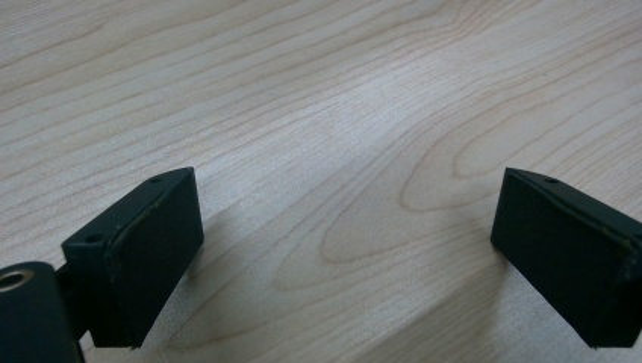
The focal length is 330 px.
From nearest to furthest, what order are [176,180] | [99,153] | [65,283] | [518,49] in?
[65,283] → [176,180] → [99,153] → [518,49]

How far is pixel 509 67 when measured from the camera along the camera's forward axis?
0.131 meters

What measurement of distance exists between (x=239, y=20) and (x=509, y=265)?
0.442ft

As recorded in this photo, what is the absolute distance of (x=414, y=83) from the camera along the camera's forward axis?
0.411 feet

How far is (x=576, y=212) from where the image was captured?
0.065 m

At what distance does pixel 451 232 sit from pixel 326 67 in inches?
2.98

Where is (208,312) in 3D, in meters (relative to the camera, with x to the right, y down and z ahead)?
(-0.030, 0.035, 0.087)

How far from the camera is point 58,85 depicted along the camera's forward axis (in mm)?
118

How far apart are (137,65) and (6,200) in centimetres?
6.1

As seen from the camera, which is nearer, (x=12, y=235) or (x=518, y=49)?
(x=12, y=235)

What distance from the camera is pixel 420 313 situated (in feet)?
0.293

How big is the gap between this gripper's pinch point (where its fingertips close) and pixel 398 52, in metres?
0.066

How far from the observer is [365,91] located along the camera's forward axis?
12.2cm

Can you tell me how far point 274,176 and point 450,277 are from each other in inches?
2.39

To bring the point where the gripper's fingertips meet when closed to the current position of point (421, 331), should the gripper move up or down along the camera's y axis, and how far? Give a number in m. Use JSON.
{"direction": "down", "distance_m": 0.033}

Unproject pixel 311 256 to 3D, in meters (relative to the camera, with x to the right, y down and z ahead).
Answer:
(-0.003, 0.021, 0.095)

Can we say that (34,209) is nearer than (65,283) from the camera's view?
No

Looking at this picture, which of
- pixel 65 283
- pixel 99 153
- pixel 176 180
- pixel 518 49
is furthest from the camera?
pixel 518 49

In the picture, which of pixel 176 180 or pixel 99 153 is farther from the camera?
pixel 99 153

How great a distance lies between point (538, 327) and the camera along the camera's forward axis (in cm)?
8.9

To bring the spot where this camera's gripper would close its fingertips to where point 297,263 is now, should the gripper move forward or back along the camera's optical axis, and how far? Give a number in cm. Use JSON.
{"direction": "back", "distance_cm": 2.0}

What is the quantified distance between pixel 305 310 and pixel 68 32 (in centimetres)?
14.2

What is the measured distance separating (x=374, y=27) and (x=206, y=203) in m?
0.099

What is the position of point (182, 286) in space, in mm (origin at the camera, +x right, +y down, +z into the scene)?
(-38, 29, 90)

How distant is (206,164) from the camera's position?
0.106 m

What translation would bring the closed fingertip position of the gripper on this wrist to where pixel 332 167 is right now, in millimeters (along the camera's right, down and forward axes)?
(-6, -12, -6)

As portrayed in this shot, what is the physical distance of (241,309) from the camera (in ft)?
0.288
